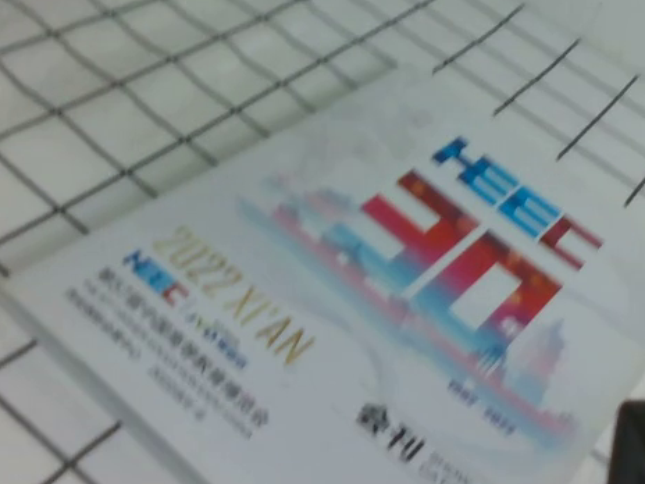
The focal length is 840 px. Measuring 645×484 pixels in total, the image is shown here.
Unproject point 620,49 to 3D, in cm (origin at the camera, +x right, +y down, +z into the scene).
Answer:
(21.2, -13.7, 59.8)

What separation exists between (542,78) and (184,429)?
364mm

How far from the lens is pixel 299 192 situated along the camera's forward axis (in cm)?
41.3

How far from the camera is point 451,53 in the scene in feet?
1.810

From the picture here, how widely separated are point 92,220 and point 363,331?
130 millimetres

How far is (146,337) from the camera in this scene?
0.337 metres

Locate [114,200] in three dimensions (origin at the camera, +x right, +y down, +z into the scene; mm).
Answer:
(-95, -19, 390)

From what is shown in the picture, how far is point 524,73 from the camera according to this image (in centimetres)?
56.2

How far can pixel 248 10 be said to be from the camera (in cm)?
51.5

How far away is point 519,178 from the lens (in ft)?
1.542

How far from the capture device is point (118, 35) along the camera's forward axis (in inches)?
18.27

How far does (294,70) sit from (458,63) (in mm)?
119

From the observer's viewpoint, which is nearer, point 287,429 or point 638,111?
point 287,429

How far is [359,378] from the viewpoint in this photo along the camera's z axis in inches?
13.84

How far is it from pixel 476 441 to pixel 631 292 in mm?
144

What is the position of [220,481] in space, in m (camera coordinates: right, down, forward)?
(-0.037, 0.087, 0.307)

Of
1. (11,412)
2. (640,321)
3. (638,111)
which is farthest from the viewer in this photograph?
(638,111)

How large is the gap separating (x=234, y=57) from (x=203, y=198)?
123 millimetres

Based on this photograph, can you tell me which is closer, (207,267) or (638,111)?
(207,267)

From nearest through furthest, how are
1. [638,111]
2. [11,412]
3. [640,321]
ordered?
1. [11,412]
2. [640,321]
3. [638,111]

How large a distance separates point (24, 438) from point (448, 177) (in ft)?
0.823

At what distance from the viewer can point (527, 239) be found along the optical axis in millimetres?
438
